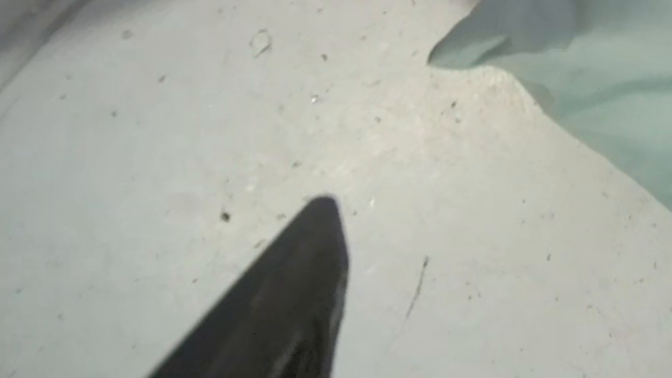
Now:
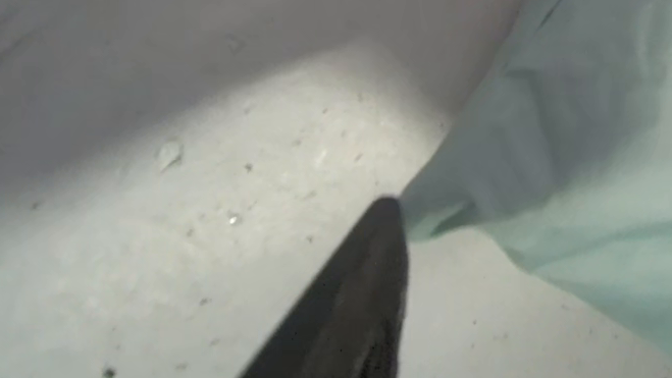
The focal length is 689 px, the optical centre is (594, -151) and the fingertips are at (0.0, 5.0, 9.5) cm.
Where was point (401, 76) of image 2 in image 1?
out of view
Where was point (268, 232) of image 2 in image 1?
[343, 111]
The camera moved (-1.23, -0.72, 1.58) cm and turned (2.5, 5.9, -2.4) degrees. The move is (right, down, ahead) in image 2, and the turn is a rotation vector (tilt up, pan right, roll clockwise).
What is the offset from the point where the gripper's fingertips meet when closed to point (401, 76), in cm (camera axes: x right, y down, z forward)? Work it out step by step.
In image 1: out of view, so can't triangulate
Depth by eye: about 12.7 cm
Right of the camera: about -3.6 cm
Down from the camera: about 3.9 cm
Offset = (right, down, depth) - fingertips = (-3.6, 3.9, 12.7) - (0.0, 5.0, 9.5) = (-3.6, -1.1, 3.2) cm
Would the fingertips close on that exact spot? no
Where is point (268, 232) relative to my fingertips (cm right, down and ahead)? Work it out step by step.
In image 1: (343, 111)
Lens distortion: small
Without the rotation = (343, 111) rotated by (-2.5, -5.9, 2.4) degrees = (241, 146)
Disparity in y = 146 - 232 = -86 px
Pixels from centre = 146 - (-151) = 297 px
Depth = (focal length * move down - pixels from centre * move ahead) / disparity = (689 * (-0.72) - 297 * 1.58) / (-86) = (-496.08 - 469.26) / (-86) = -965.34 / (-86) = 11.2 cm
Right of the camera: about -5.3 cm
Down from the camera: about 5.9 cm
Offset = (right, down, depth) - fingertips = (-5.3, 5.9, 11.2) - (0.0, 5.0, 9.5) = (-5.3, 0.9, 1.7) cm
Would the fingertips close on that exact spot? no
